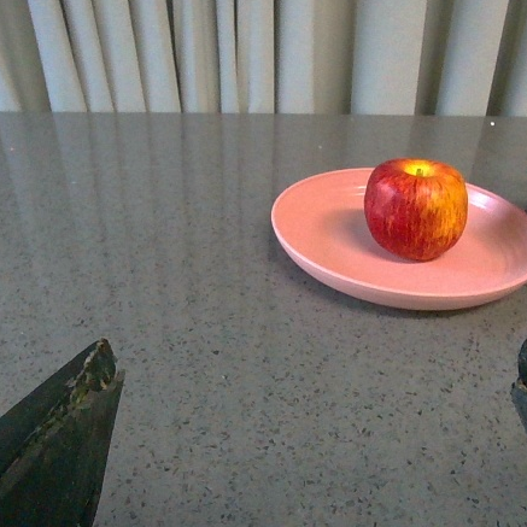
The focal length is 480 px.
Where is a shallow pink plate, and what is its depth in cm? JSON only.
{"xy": [317, 216], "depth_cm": 39.6}
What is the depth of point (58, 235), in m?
0.39
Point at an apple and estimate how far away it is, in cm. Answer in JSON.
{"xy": [416, 198], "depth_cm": 31.0}
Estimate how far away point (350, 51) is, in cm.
70.3
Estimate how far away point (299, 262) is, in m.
0.31
